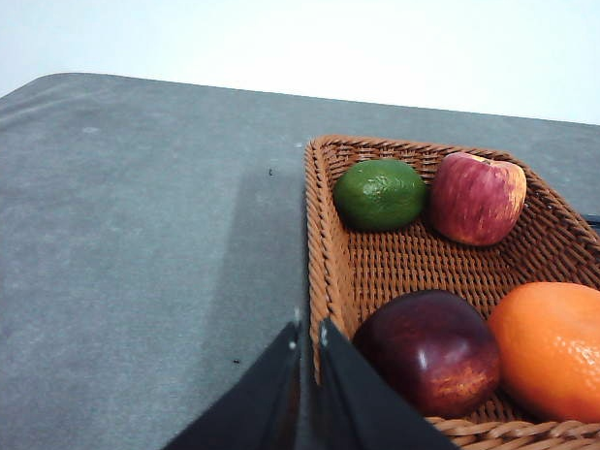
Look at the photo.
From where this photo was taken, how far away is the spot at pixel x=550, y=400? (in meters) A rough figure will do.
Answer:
0.20 meters
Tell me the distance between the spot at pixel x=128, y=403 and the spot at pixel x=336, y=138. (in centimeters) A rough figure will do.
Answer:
27 centimeters
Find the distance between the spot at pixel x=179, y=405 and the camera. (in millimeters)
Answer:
232 millimeters
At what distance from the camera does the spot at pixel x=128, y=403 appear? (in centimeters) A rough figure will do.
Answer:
23 centimeters
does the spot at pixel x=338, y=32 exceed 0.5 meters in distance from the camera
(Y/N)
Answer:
Y
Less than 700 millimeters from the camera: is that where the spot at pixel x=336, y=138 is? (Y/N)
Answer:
Y
